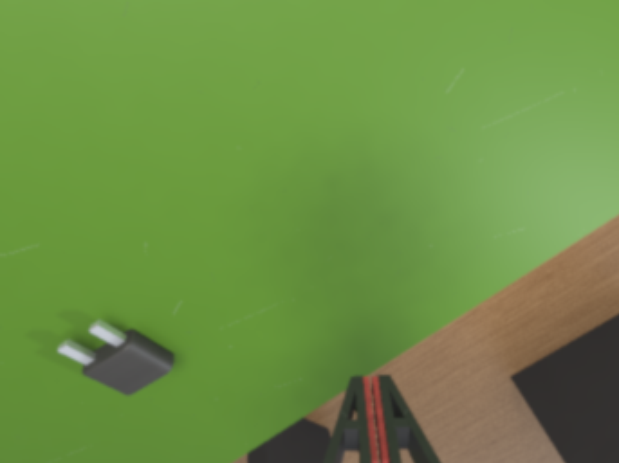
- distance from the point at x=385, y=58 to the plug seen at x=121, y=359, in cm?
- I'd say 20.2 cm.
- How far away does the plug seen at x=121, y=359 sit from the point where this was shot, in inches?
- 8.8 in from the camera.
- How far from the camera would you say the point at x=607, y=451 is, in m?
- I'd say 1.398 m.
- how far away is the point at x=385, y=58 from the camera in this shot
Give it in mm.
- It's about 165 mm away.
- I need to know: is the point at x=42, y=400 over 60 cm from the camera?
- No
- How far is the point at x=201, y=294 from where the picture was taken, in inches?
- Close to 8.9 in.
